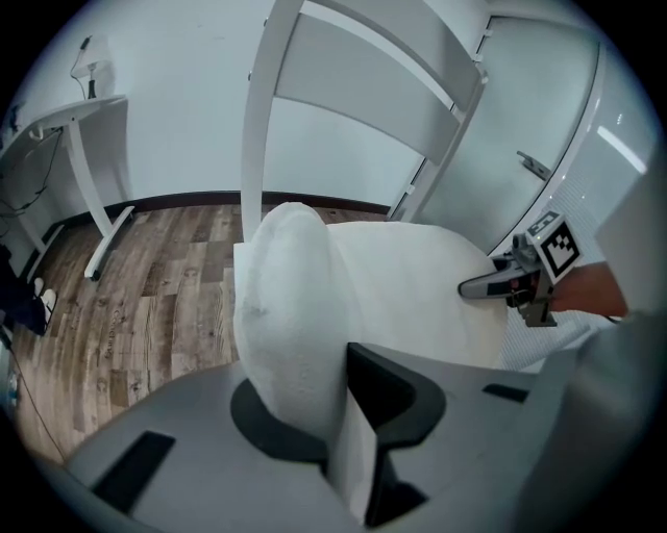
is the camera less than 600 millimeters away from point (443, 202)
no

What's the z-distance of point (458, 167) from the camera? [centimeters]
approx. 91.8 centimeters

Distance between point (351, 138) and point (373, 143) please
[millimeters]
approx. 189 millimeters

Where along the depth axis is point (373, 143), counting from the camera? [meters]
approx. 0.998 meters

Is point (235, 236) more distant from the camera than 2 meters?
no

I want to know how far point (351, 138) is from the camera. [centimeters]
approx. 93.6 centimeters

